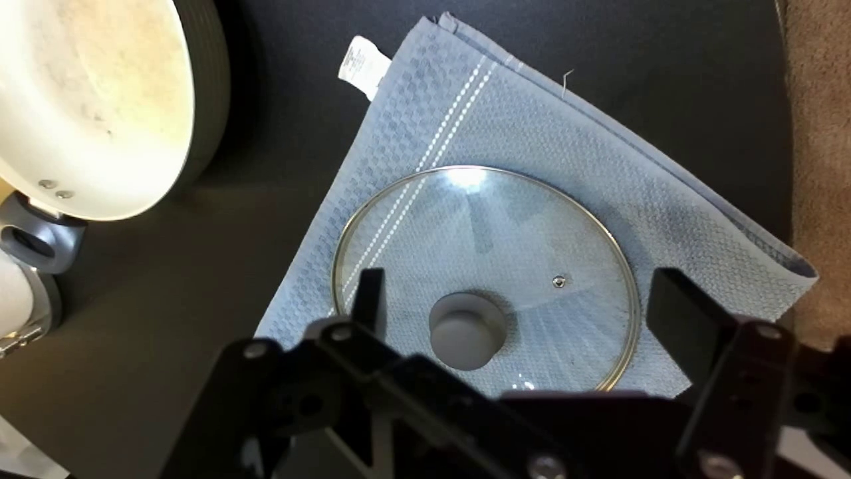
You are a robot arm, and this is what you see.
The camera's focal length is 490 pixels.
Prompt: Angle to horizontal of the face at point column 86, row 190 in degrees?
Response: 71°

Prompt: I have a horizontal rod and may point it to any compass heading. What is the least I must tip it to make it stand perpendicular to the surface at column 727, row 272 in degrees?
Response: 58°

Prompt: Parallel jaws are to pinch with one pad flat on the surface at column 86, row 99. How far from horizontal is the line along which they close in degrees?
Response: 89°

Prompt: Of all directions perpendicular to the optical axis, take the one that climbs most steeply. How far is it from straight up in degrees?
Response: 61°

